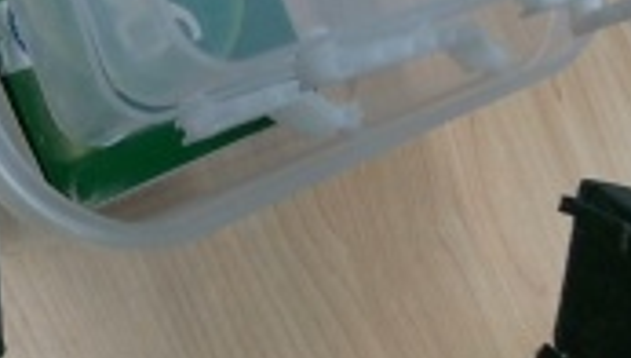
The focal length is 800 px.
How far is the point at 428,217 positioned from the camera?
1.085 ft

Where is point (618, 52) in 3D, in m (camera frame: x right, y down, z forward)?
(0.153, -0.064, 0.428)

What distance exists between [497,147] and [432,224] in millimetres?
55

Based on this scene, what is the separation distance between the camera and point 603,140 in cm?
40.8

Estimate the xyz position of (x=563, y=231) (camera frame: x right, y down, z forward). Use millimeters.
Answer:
(111, 24, 379)

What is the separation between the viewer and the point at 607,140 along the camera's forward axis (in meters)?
0.409

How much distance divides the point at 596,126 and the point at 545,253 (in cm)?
7.8

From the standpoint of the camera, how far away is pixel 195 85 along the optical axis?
6.29 inches

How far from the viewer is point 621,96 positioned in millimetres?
423

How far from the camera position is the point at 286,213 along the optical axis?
29.1 centimetres

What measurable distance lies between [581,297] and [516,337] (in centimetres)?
26.3

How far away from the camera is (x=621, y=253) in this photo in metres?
0.090

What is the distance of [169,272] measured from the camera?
0.260 meters

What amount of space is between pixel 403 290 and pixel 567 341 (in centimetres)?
21.8

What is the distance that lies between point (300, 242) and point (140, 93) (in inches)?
5.64

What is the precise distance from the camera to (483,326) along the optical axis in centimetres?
33.9

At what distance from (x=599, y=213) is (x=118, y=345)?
185 millimetres

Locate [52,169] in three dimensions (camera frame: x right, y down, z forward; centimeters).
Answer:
(-5.5, -0.2, 15.9)

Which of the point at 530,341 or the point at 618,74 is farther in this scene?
the point at 618,74
